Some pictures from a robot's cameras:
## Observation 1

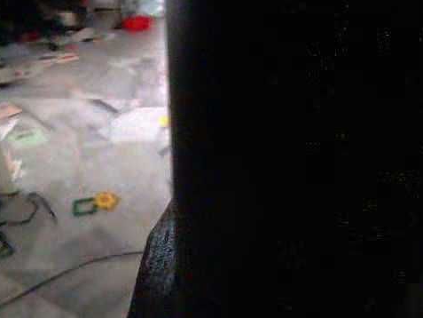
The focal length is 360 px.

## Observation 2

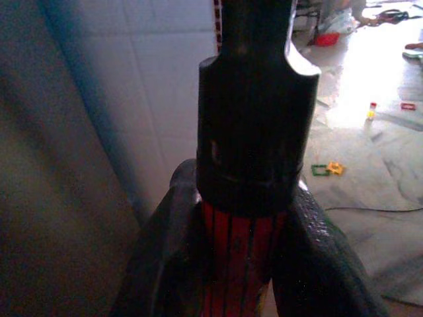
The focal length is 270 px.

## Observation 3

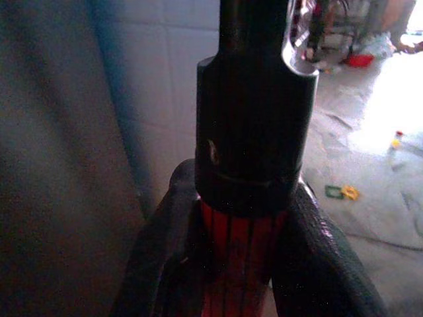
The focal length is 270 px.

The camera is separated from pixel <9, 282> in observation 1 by 951mm.
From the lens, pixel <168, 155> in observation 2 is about 683mm away.
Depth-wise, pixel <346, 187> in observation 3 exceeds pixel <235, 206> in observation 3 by 1109mm.
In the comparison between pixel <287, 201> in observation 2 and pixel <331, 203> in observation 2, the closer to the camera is pixel <287, 201> in observation 2.
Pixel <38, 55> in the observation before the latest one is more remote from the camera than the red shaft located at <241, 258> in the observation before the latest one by 380mm.
